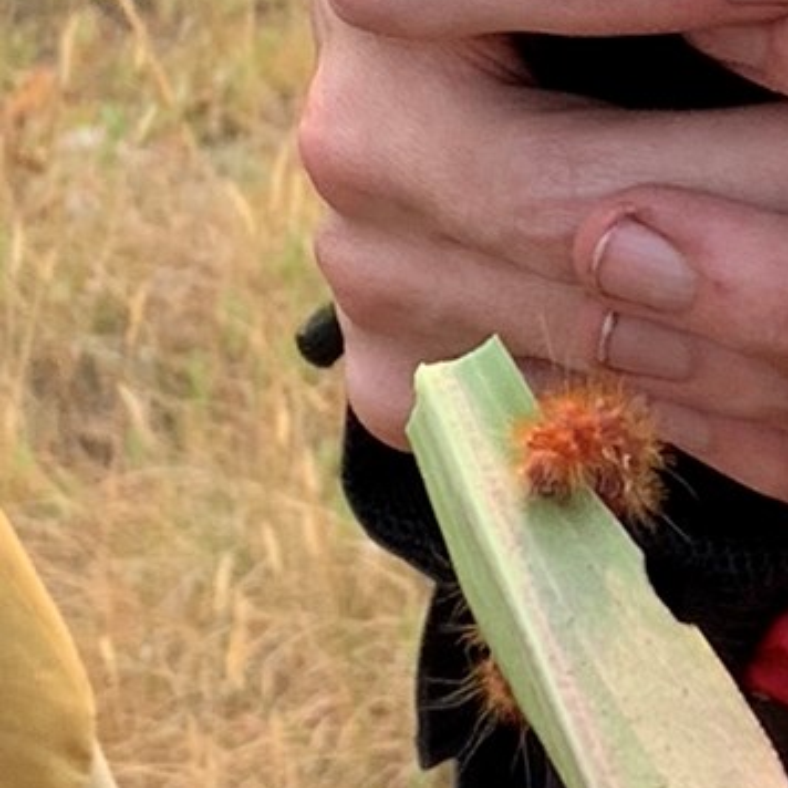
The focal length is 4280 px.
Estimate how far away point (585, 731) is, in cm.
39.9
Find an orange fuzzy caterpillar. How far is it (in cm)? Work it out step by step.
Location: (594, 448)
Endpoints: (532, 415), (662, 490)
Size in pixels = √((662 - 532)² + (490 - 415)²) = 150 px
True size ≈ 1.6 cm
Depth = focal length × true size / size in pixels = 4280 × 1.6 / 150 = 45.7 cm
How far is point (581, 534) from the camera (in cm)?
42.8
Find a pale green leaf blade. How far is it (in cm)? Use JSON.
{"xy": [596, 654], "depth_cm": 40.9}
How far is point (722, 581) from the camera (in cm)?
56.6
